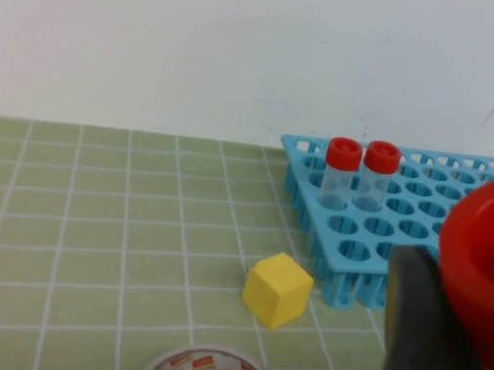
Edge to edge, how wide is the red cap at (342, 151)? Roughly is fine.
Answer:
My estimate is 3cm.
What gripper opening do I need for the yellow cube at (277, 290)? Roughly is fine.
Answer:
That'd be about 5cm.
